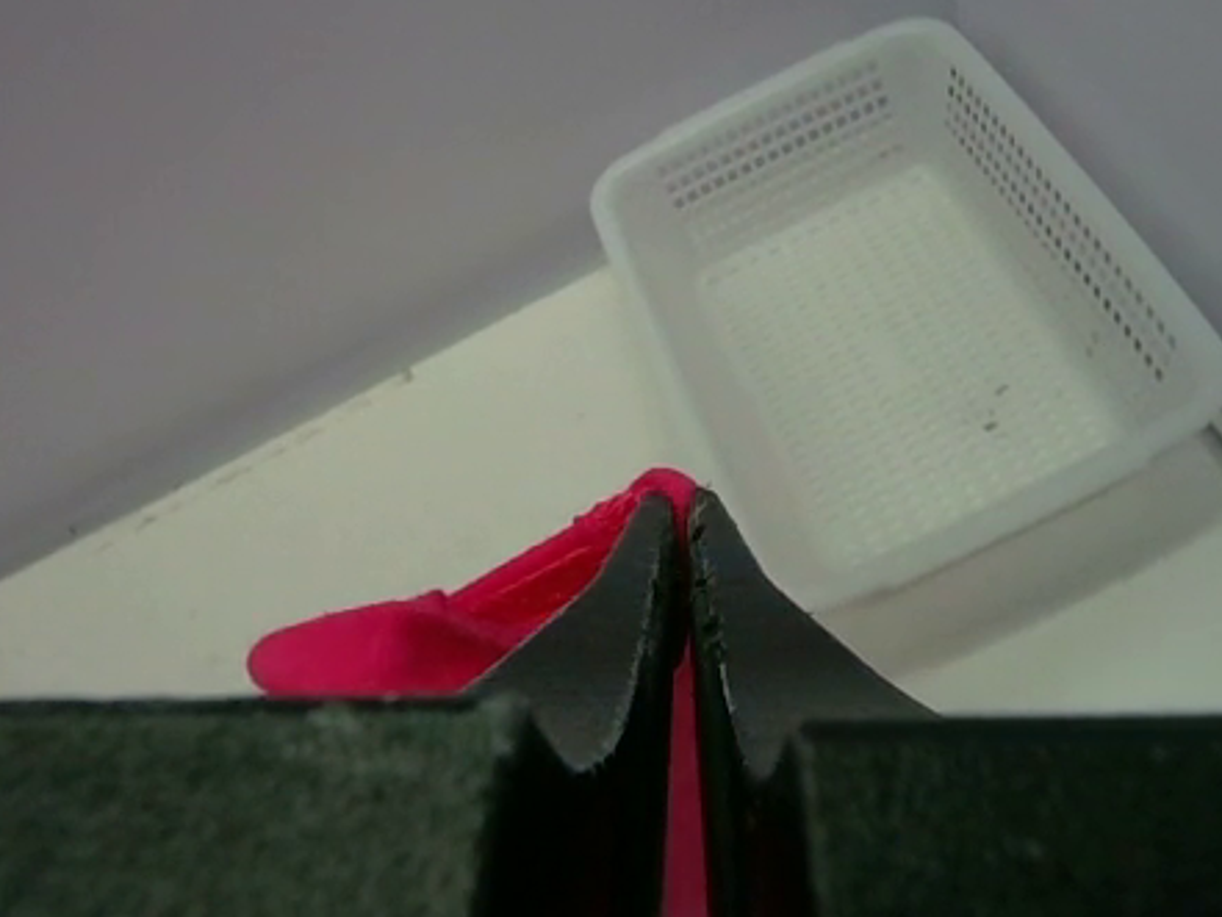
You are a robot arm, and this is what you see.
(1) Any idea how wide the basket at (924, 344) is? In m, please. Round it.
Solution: Something like 0.27 m.
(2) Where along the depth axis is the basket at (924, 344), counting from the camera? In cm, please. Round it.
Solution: Its depth is about 70 cm.
